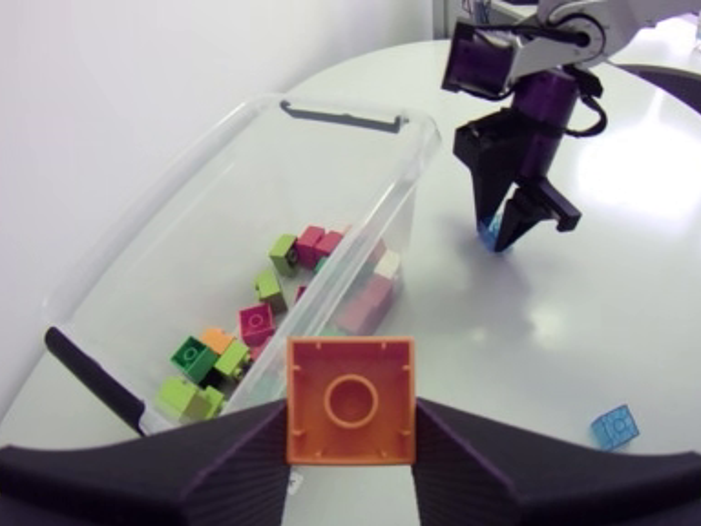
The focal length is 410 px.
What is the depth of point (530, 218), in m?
0.36
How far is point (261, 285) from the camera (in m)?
0.40
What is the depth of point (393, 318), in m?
0.40
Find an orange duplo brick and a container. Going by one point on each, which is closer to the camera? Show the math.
Orange duplo brick: at (353, 373), depth ≈ 10.7 cm
Container: at (303, 163), depth ≈ 39.0 cm
Comparison: 10.7 < 39.0
Closer: orange duplo brick
